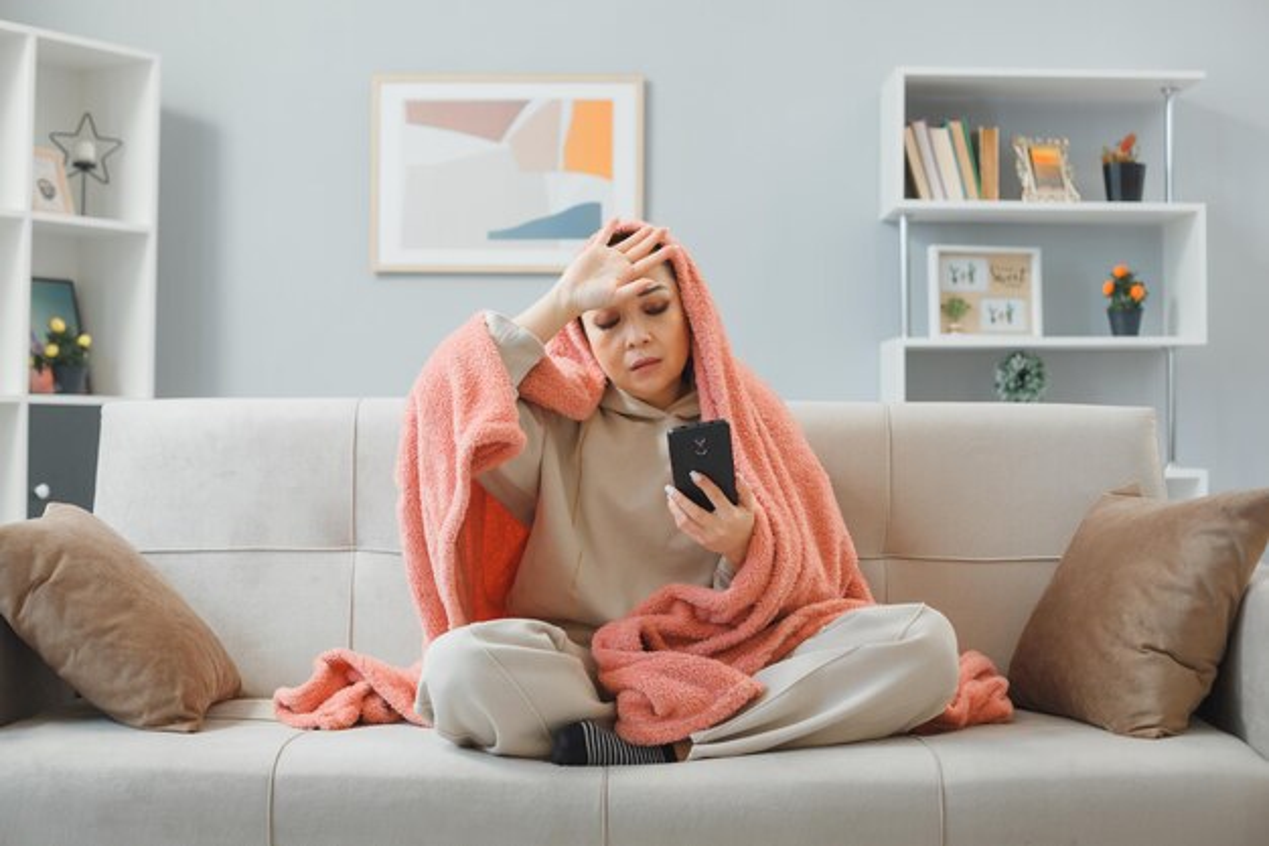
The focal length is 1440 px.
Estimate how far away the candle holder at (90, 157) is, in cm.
373.4
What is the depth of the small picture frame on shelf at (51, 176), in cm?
362.7
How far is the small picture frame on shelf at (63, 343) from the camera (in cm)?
368.2
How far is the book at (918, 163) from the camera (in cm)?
360.2
